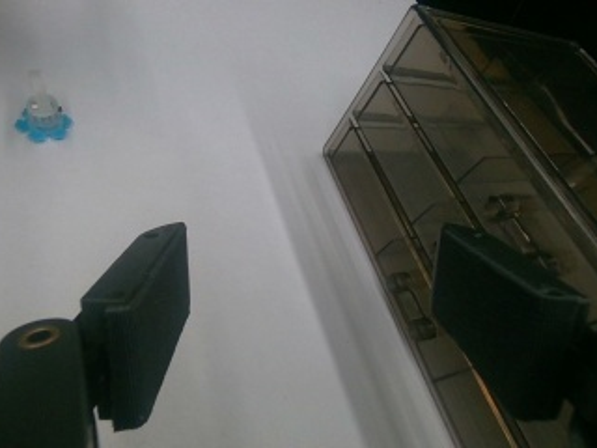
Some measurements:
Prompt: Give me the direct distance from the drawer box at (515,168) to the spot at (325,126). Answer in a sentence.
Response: The actual distance between the drawer box at (515,168) and the spot at (325,126) is close to 153 millimeters.

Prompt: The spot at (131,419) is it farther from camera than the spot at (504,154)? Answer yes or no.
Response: No.

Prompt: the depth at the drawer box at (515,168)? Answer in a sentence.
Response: Along the camera's viewing axis, the drawer box at (515,168) is 163 millimeters out.

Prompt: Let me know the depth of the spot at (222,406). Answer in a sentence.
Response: In this image, the depth of the spot at (222,406) is roughly 166 millimeters.

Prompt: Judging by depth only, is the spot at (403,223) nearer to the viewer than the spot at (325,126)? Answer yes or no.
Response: Yes.

